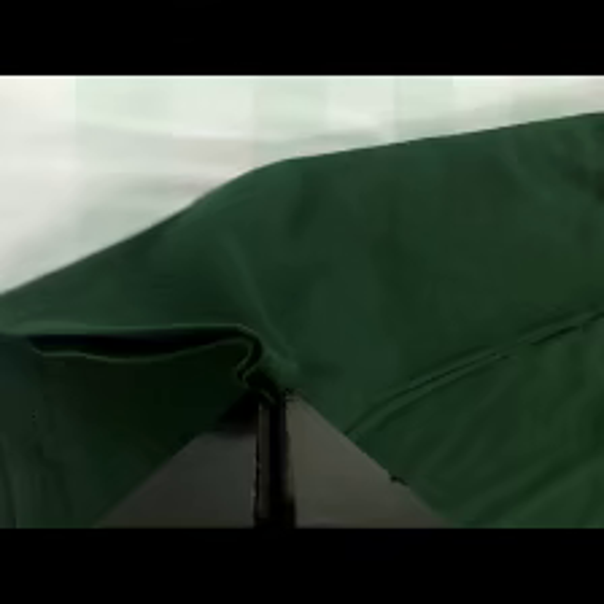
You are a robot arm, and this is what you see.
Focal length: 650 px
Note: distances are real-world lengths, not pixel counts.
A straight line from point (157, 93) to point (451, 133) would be 6.4 inches long.
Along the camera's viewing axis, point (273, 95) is 12.2 inches out.
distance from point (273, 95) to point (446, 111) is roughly 4.0 inches
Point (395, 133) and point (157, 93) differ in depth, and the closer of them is point (157, 93).
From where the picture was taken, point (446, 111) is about 13.9 inches away.
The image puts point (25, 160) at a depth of 10.4 inches.
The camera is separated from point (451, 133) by 13.9 inches.
